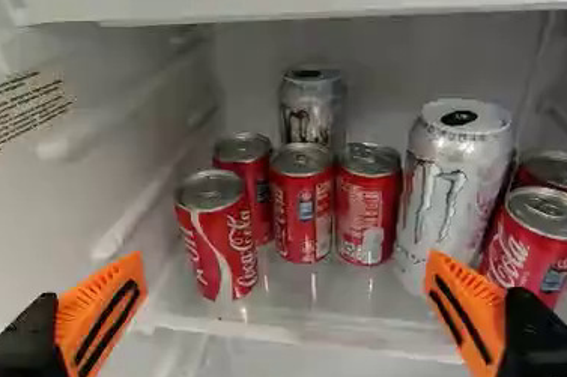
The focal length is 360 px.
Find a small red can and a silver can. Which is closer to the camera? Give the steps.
Small red can: at (301, 167), depth ≈ 29.3 cm
Silver can: at (460, 140), depth ≈ 22.0 cm
Comparison: 22.0 < 29.3
Closer: silver can
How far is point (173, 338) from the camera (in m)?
0.372
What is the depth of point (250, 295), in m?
0.312
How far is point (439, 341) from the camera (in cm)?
26.7
